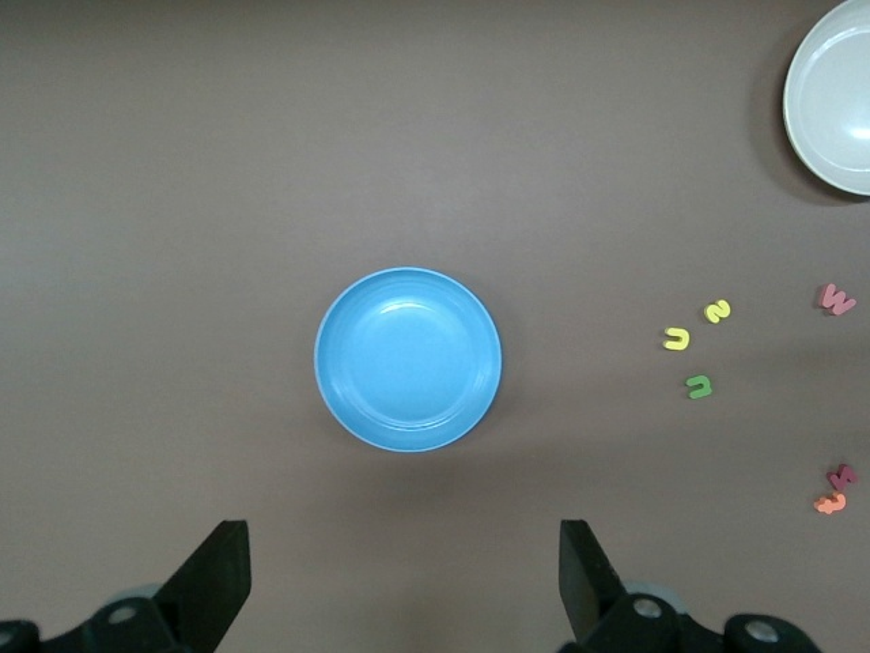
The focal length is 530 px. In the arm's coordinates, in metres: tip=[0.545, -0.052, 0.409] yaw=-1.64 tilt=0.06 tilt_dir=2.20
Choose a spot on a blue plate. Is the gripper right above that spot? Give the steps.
Blue plate: at (405, 350)
Going straight down, the gripper lands at: (446, 343)
Error right in the image ≈ -0.044 m
Error up in the image ≈ -0.007 m
Image right, in the arm's axes = (cos(yaw), sin(yaw)) = (cos(-1.64), sin(-1.64)) = (-0.069, -0.998)
Image up, in the arm's axes = (-sin(yaw), cos(yaw)) = (0.998, -0.069)
Move = error right × image right + error up × image up = -0.044 × (-0.069, -0.998) + (-0.007) × (0.998, -0.069) = (-0.004, 0.044) m
New position = tip + move = (0.545, -0.052) + (-0.004, 0.044) = (0.541, -0.008) m
Length of the move = √((-0.004)² + 0.044²) = 0.044 m
Lined up (within 0.02 m)? 0.044 ≥ 0.02, so no
